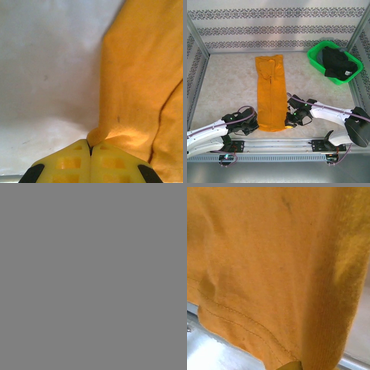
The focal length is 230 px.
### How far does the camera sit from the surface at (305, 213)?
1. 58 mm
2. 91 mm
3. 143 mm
2

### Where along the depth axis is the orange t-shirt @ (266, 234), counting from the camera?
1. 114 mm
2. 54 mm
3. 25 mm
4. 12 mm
1

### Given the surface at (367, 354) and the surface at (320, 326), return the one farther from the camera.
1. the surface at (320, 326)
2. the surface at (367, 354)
2

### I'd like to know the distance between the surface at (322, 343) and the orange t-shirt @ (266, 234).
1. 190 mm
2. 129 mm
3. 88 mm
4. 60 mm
4

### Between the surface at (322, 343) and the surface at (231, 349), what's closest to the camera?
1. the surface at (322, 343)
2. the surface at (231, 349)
1

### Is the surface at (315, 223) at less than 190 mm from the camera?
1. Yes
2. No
1

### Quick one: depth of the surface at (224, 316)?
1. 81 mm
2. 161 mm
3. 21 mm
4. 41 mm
2

